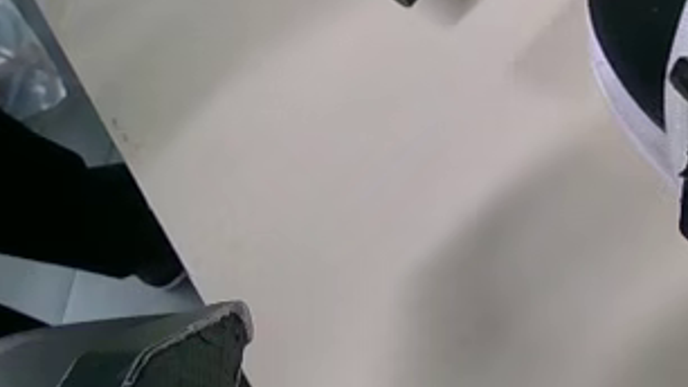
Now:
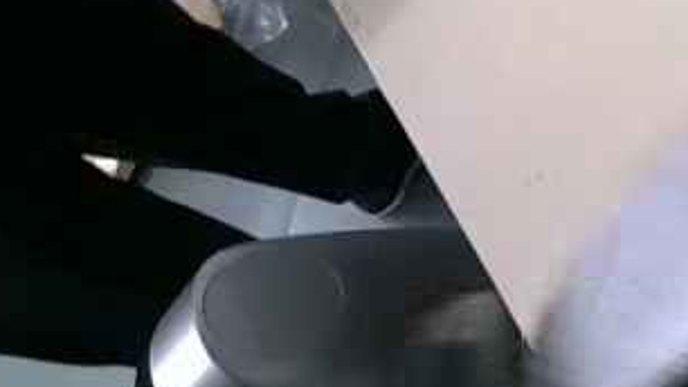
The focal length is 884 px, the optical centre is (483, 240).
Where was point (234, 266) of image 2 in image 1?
[5, 358]
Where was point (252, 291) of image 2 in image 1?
[24, 385]
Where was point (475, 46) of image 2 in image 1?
[236, 175]
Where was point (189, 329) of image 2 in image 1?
out of view
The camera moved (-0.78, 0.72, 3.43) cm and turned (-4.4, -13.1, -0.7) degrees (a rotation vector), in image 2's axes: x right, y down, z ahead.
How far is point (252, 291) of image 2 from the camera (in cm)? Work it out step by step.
In image 1: (24, 385)
Lens distortion: small
Corrected for the turn = (24, 385) rotated by (4.4, 13.1, 0.7) degrees = (259, 303)
Disparity in y = 303 - 291 = 12 px
Pixels from centre = 303 - 240 = 63 px
Depth = (focal length × move down - pixels from centre × move ahead) / disparity = (884 × 0.72 - 63 × 3.43) / 12 = (636.48 - 216.09) / 12 = 420.39 / 12 = 35.0 cm
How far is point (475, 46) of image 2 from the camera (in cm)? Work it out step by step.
In image 1: (236, 175)
Lens distortion: small
Corrected for the turn = (236, 175) rotated by (4.4, 13.1, 0.7) degrees = (444, 108)
Disparity in y = 108 - 46 = 62 px
Pixels from centre = 108 - 240 = -132 px
Depth = (focal length × move down - pixels from centre × move ahead) / disparity = (884 × 0.72 - (-132) × 3.43) / 62 = (636.48 - (-452.76)) / 62 = 1089.24 / 62 = 17.6 cm
